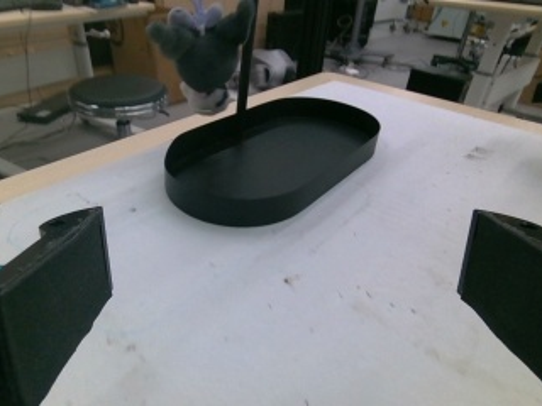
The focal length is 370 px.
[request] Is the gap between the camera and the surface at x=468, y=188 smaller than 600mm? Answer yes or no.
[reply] yes
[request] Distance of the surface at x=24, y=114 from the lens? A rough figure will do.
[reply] Somewhere near 1818mm.
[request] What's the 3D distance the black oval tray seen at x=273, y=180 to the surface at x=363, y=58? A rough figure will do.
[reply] About 3629mm apart.
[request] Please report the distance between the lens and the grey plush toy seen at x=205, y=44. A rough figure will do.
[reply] 381mm.
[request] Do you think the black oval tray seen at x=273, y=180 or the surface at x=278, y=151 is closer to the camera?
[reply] The black oval tray seen at x=273, y=180 is closest.
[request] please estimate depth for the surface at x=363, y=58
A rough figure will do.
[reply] The surface at x=363, y=58 sits about 3620mm away.
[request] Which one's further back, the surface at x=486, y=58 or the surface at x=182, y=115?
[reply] The surface at x=182, y=115 is deeper.
